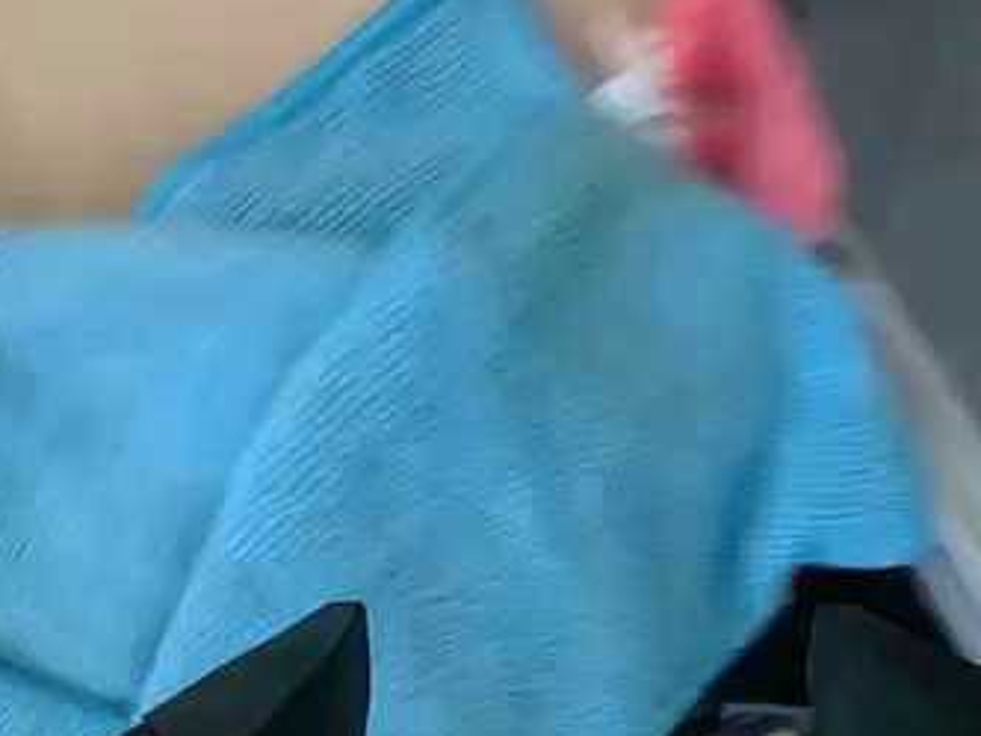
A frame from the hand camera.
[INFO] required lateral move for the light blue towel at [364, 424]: left
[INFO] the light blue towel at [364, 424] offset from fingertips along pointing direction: 3 inches
